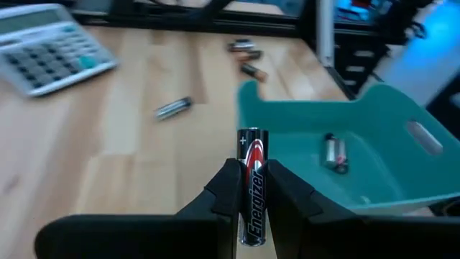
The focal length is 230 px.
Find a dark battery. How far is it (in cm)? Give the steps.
Location: (253, 136)
Opposite edges: (252, 128), (252, 245)
Apparent size = 245 − 128 = 117 px
Physical size ≈ 4.6 cm
Depth = focal length × physical size / apparent size = 230 × 4.6 / 117 = 9.0 cm
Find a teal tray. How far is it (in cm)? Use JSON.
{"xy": [403, 175], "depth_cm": 26.2}
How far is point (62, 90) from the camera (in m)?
0.301
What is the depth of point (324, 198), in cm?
6.8
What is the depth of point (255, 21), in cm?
50.8
